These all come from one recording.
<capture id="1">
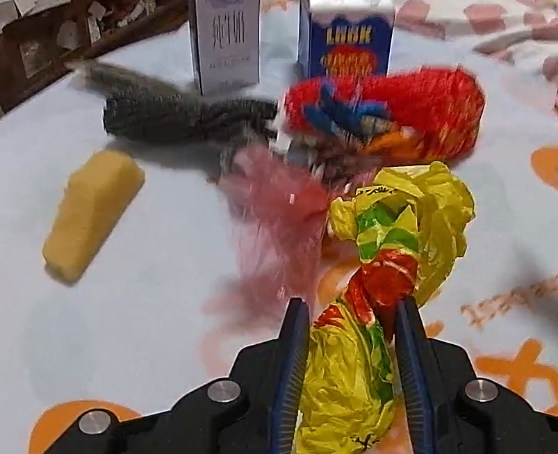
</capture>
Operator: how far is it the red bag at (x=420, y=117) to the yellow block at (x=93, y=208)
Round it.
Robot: Around 20cm.
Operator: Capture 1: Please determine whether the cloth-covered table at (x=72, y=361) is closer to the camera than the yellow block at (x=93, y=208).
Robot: Yes.
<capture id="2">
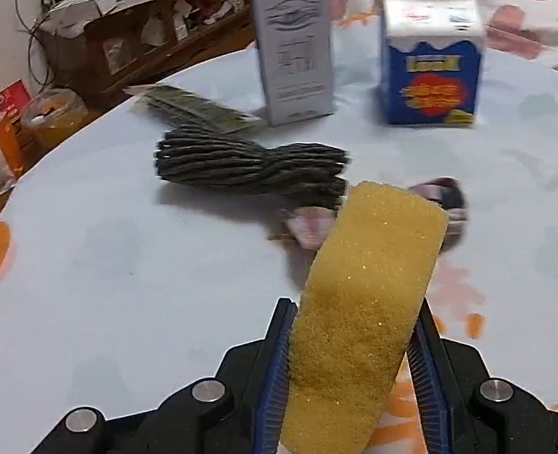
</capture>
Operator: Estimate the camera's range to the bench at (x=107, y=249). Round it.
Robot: Around 26cm.
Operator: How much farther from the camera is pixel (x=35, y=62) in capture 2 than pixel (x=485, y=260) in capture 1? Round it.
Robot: 140cm.
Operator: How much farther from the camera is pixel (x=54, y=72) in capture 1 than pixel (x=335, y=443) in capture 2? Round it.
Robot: 145cm.
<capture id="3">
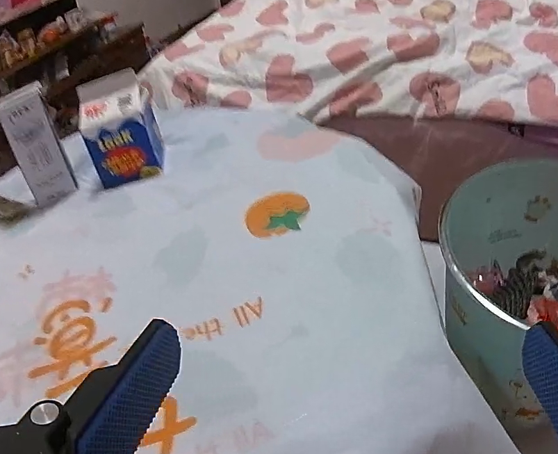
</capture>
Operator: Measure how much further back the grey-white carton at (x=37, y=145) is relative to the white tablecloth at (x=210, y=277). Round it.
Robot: Around 10cm.
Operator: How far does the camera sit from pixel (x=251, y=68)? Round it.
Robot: Around 92cm.
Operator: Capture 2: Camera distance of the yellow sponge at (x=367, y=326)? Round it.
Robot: Around 10cm.
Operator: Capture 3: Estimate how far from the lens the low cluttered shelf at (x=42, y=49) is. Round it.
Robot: Around 174cm.
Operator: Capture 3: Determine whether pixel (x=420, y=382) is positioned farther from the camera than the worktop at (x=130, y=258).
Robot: No.
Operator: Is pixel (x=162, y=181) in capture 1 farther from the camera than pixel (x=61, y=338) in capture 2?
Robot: Yes.
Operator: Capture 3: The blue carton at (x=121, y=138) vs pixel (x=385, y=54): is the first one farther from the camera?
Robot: No.
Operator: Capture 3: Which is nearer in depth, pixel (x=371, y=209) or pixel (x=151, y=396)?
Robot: Pixel (x=151, y=396).
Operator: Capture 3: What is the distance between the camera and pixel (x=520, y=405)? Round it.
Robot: Around 30cm.
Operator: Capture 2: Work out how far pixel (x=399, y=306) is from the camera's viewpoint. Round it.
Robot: Around 9cm.
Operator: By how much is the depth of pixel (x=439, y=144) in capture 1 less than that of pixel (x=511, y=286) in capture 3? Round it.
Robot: 11cm.
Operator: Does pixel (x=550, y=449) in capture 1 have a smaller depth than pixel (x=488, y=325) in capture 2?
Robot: Yes.
